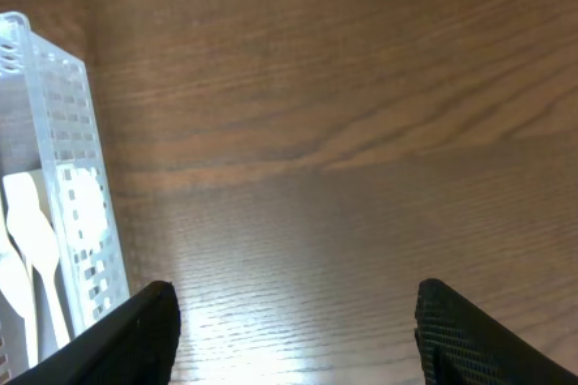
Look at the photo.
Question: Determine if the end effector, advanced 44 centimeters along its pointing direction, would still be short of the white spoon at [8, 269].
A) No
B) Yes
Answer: A

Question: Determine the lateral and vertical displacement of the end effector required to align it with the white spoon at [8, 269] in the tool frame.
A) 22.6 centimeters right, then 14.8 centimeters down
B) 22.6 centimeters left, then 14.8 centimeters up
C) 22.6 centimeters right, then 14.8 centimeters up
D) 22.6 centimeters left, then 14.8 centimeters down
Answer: D

